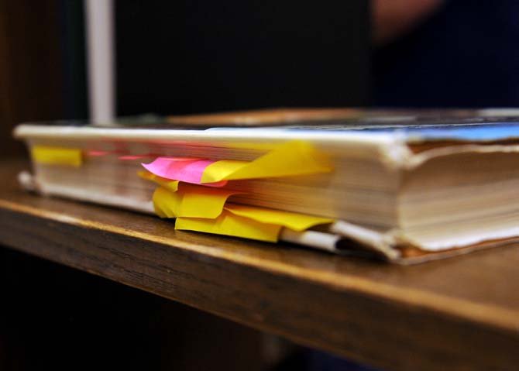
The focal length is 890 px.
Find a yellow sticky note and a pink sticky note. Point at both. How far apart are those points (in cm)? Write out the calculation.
Yellow sticky note: pixel (271, 163), depth: about 34.0 cm
Pink sticky note: pixel (181, 170), depth: about 37.2 cm
Offset in the image plane: about 3.7 cm
Depth offset = 37.2 - 34.0 = 3.2 cm
Distance = sqrt(offset in the image plane^2 + depth offset^2) = sqrt(3.7^2 + 3.2^2) = 4.9 cm
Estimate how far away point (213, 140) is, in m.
0.36
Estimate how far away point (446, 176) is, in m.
0.33
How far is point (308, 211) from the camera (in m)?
0.34
